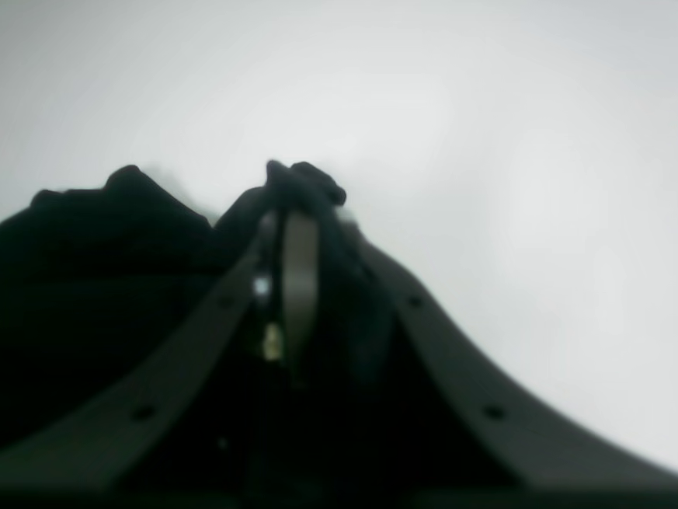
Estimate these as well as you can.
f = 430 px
[request] What's the z-distance of the spot at (582, 402) from the camera, in centimetres? Format: JSON
[reply] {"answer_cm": 27}
[request] Guess how far the spot at (568, 352) is from the lens. (Unit: centimetres) Format: JSON
[reply] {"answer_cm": 28}
[request] If you measured from the camera, would the spot at (232, 310) or the spot at (490, 240) be closer? Format: JSON
[reply] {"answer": "spot at (232, 310)"}
[request] Does the spot at (459, 300) lie farther from the camera than the spot at (244, 297)? Format: JSON
[reply] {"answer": true}
[request] what depth is the spot at (436, 190) at
(Unit: centimetres) Format: JSON
[reply] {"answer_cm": 35}
[request] Measure the spot at (490, 240) to the spot at (232, 310), straight line. (Unit: centimetres) Format: JSON
[reply] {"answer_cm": 28}
[request] How far is the spot at (582, 402) away from the spot at (568, 352), in centimetres? Format: JSON
[reply] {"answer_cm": 3}
